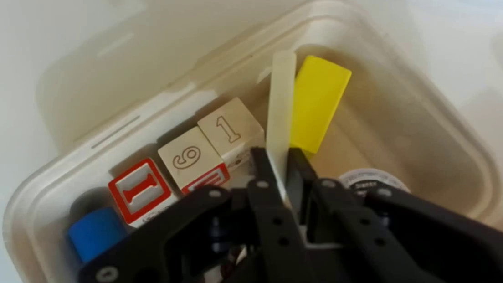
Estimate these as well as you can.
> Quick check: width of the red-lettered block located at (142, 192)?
About 3.0 centimeters
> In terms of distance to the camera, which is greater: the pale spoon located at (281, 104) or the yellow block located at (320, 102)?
The yellow block
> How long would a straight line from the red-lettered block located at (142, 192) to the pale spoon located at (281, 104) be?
About 9.1 centimeters
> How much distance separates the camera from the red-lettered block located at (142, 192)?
About 18.8 centimeters
